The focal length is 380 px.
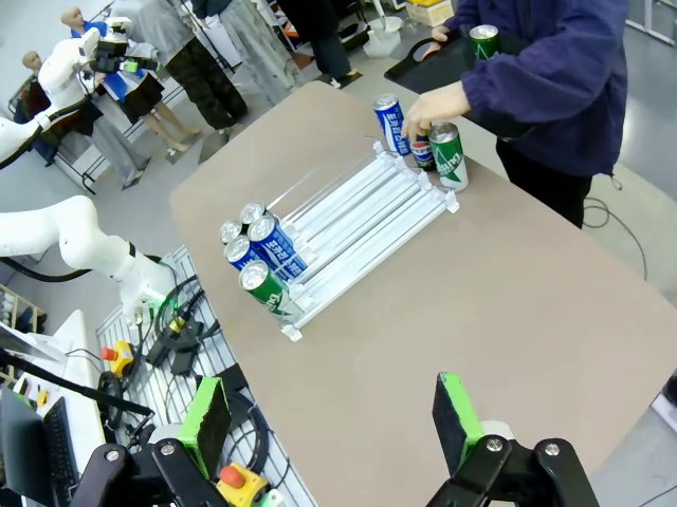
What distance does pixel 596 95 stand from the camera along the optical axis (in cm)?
47.0

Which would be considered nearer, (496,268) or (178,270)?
(496,268)

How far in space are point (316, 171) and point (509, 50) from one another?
19.61 inches

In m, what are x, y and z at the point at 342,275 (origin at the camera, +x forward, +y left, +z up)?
(0.679, -0.005, -0.019)

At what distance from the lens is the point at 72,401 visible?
3.034 feet

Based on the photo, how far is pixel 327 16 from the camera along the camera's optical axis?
2122 mm

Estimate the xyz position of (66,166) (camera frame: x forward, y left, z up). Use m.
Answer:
(3.840, 3.434, 1.235)

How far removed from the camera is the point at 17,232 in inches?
26.07

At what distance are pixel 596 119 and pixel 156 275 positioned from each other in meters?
1.169

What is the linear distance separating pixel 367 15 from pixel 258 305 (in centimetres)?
346.8

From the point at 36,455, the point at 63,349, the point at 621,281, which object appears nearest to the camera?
the point at 621,281

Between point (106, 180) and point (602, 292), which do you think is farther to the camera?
point (106, 180)

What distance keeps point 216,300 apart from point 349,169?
1.324 feet

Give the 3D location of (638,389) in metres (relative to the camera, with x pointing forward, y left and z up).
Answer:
(0.396, -0.417, -0.174)

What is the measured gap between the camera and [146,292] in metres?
0.989

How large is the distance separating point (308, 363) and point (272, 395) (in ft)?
0.276

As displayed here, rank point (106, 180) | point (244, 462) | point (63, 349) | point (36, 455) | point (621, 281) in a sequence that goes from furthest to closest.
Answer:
point (106, 180)
point (63, 349)
point (36, 455)
point (244, 462)
point (621, 281)

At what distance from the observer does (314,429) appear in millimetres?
557

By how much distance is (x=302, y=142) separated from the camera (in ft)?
3.111

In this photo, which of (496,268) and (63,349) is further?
(63,349)

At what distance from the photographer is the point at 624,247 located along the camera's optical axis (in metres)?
1.326

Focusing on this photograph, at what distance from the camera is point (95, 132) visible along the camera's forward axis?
3045 millimetres

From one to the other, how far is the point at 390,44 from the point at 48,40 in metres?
3.683
